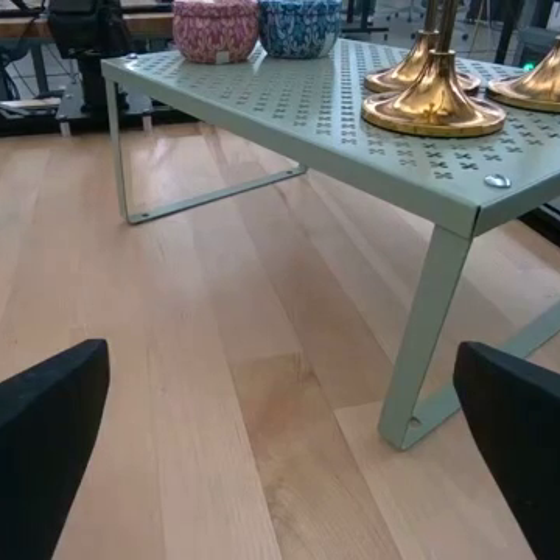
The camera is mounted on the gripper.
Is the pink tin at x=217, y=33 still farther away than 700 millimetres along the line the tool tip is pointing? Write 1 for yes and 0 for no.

0

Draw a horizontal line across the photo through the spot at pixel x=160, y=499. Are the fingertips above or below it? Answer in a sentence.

The fingertips appear above the spot at pixel x=160, y=499 in the photo.

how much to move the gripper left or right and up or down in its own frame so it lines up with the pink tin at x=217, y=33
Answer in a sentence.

The sideways and vertical offset from the gripper's axis to the pink tin at x=217, y=33 is 28 millimetres to the left and 93 millimetres up.

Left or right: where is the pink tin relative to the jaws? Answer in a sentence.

To reach the pink tin, the hand has to go left.

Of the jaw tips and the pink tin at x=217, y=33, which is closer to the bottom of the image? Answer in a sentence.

The jaw tips are closer to the bottom edge than the pink tin at x=217, y=33.

